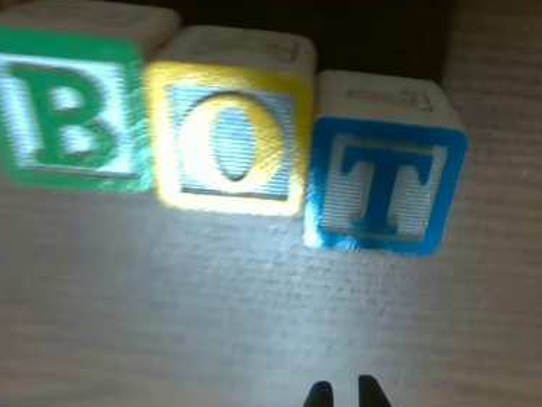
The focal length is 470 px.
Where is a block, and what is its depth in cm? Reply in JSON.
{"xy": [389, 134], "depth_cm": 8.7}
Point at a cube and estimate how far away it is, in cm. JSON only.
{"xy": [60, 50], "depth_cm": 7.8}
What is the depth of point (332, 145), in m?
0.088
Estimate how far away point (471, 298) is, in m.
0.153
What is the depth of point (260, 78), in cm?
8.1
